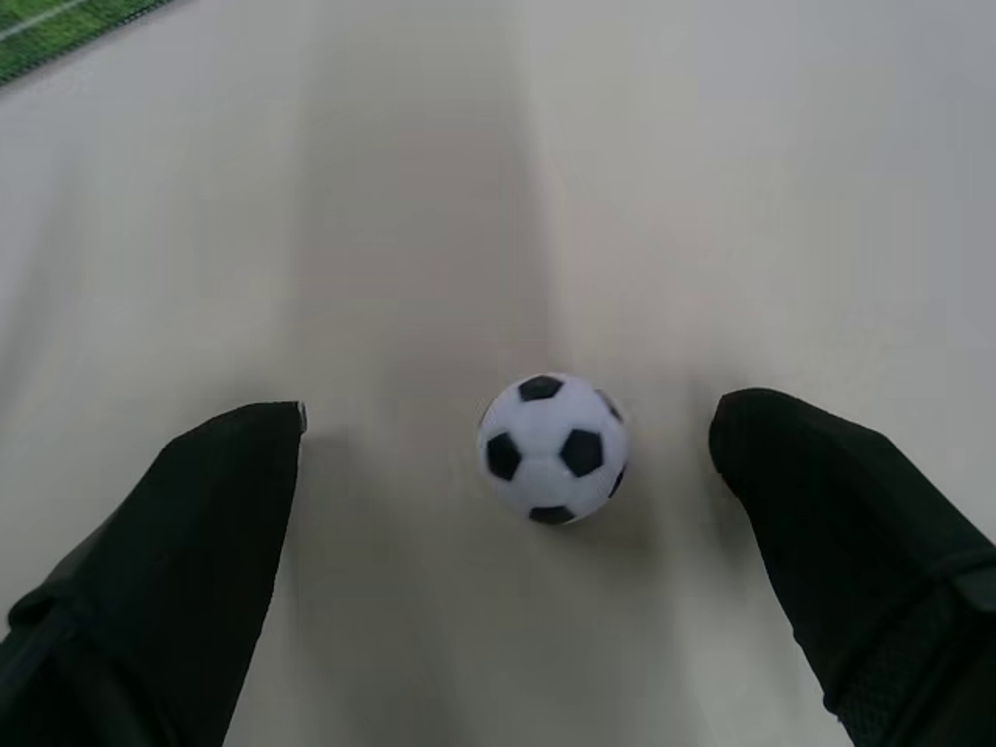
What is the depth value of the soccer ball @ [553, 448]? Around 8.6 cm
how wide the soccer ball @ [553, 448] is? Around 2.3 cm
